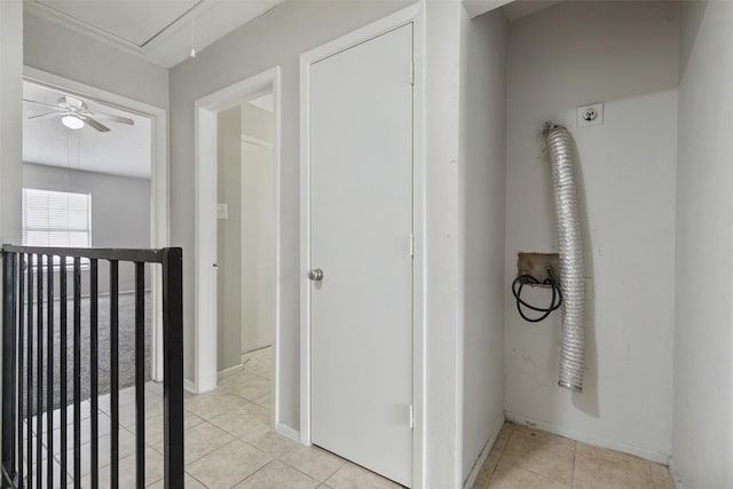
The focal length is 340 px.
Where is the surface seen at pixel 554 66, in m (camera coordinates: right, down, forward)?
(1.07, -1.01, 1.96)

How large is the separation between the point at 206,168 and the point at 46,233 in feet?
17.7

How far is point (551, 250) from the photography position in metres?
1.97

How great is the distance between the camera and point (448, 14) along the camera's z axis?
1.39m

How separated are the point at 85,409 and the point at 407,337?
230cm

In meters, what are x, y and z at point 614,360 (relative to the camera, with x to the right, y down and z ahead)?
(1.30, 0.61, 1.80)

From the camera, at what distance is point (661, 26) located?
1686 mm

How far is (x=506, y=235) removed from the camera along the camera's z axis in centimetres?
211

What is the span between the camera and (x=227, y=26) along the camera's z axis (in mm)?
2217

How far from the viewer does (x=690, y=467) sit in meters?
1.34

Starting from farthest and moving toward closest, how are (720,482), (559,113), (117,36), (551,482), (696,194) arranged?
(117,36), (559,113), (551,482), (696,194), (720,482)

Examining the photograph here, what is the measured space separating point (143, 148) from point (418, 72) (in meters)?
5.17

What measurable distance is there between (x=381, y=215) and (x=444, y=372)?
0.73 meters

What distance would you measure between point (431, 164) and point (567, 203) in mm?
833

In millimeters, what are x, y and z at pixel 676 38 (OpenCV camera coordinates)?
(1495, -995, 1661)

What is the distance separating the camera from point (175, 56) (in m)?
2.54

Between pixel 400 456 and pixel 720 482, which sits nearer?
pixel 720 482

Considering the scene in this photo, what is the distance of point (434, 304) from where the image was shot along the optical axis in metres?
1.45

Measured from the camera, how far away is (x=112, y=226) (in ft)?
22.3

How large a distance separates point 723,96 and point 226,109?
257cm

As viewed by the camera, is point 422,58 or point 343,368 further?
point 343,368

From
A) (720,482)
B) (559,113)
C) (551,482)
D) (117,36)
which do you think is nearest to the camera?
(720,482)
